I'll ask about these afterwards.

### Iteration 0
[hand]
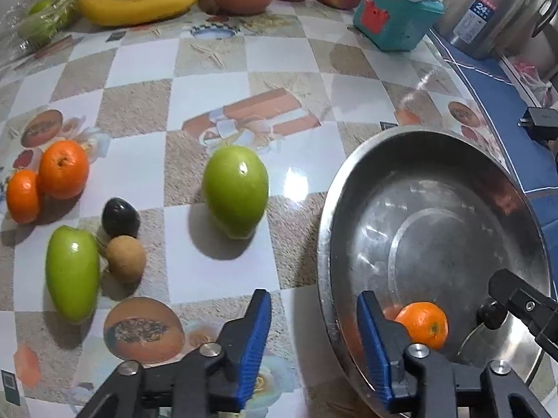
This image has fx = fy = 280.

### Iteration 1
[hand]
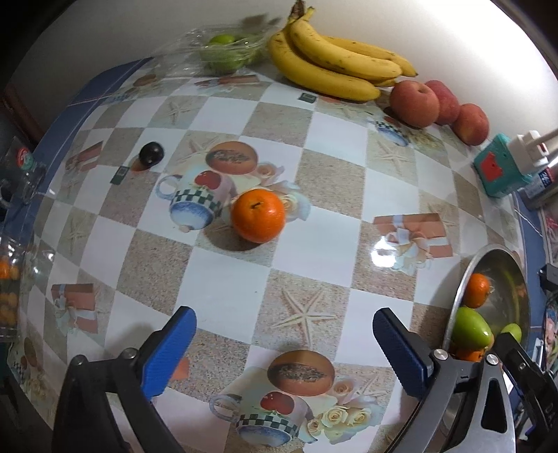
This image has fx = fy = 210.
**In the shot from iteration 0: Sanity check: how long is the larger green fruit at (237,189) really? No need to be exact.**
It's about 5cm long.

